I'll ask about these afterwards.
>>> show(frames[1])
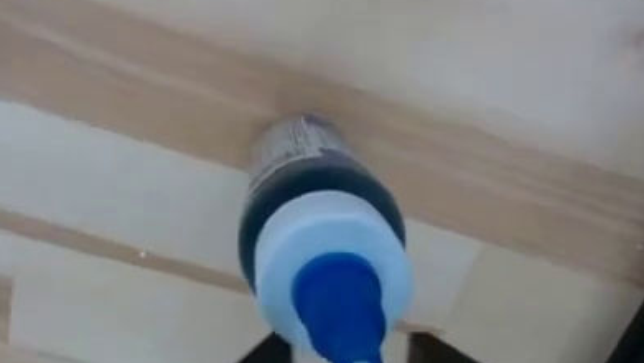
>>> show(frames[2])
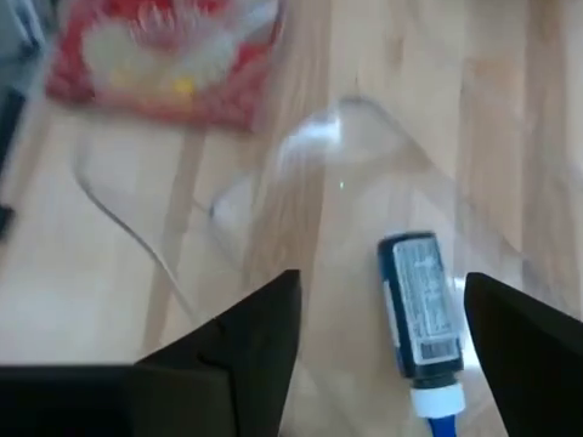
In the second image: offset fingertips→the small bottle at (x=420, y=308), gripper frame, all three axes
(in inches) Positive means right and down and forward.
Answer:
[1.1, 2.3, 3.2]
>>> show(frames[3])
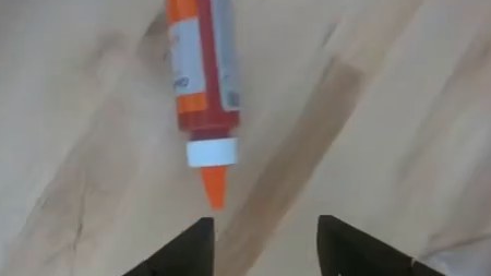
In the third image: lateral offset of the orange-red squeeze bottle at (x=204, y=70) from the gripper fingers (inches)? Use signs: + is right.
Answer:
-1.1
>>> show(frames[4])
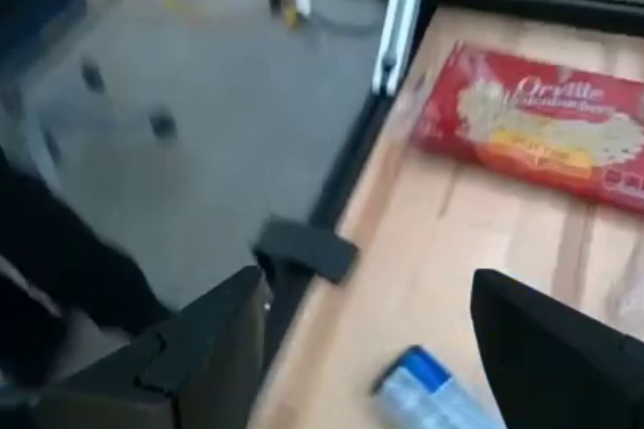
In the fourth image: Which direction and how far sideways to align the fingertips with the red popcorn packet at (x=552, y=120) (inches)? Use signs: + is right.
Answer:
5.5
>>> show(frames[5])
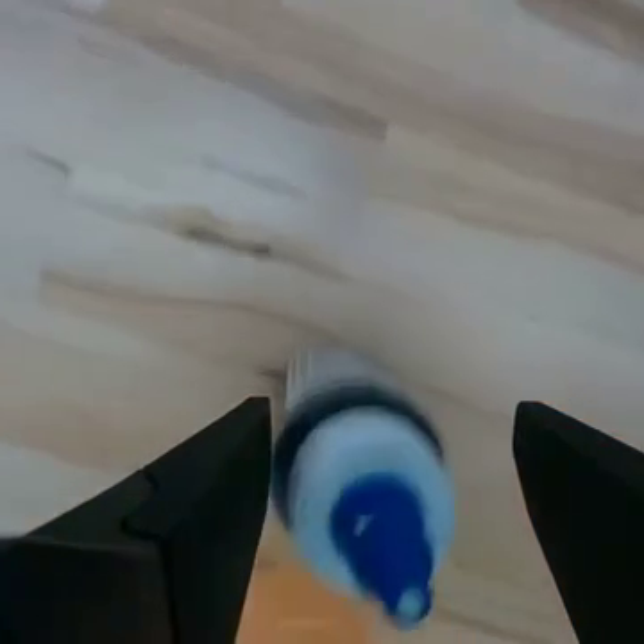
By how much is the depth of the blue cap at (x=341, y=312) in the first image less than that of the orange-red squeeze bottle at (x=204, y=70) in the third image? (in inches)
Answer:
3.8
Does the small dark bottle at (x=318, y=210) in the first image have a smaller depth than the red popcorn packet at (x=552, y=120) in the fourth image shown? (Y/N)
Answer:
Y.
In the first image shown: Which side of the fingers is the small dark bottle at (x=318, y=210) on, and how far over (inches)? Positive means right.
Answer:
-0.3
